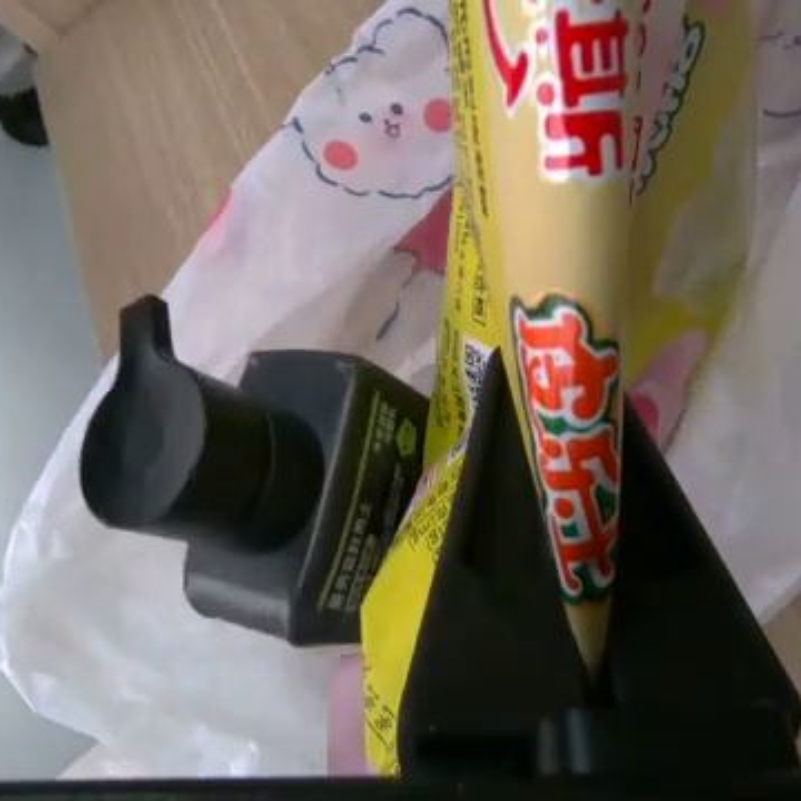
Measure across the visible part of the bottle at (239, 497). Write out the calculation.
True span ≈ 5.8 cm
Opposite edges: (205, 612), (283, 350)
Span in the image = sqrt((283 - 205)^2 + (612 - 350)^2) = 273 px
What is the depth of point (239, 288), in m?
0.214
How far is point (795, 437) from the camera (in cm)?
16.7
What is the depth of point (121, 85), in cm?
41.7
